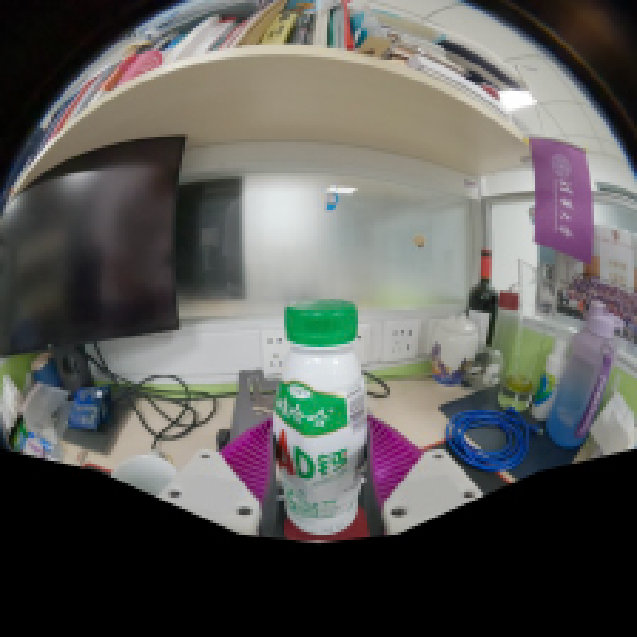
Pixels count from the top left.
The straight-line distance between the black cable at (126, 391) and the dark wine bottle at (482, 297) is 0.759 m.
